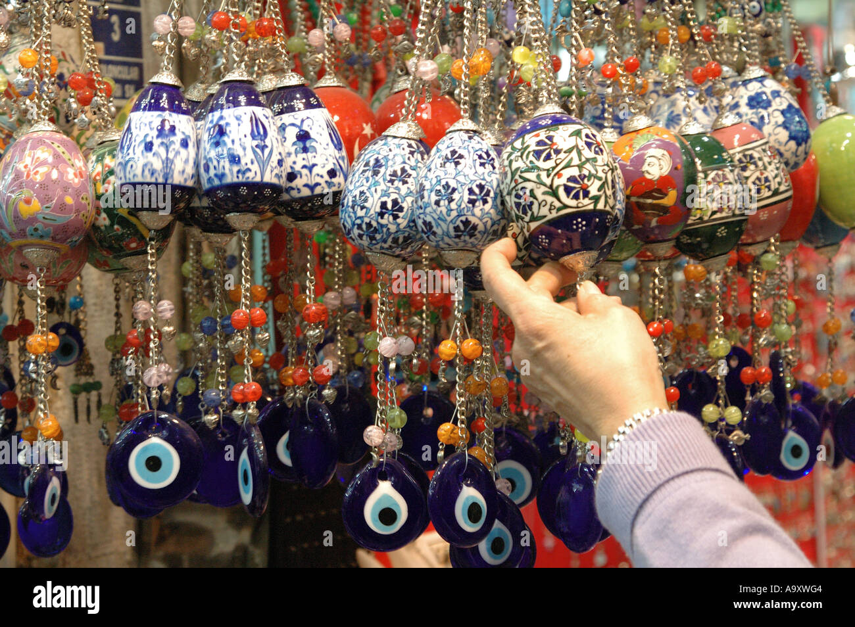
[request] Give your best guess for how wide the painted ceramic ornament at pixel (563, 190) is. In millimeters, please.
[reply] Around 77 mm
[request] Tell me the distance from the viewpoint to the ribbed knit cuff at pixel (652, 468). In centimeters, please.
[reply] Around 73.9 cm
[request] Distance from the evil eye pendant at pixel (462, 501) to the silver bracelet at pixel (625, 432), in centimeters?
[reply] Around 17.5 cm
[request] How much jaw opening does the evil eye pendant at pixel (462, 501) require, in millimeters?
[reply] Around 49 mm
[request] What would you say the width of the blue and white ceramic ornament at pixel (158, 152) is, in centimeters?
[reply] Around 5.4 cm
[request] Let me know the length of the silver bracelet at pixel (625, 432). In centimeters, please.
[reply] Around 5.7 cm
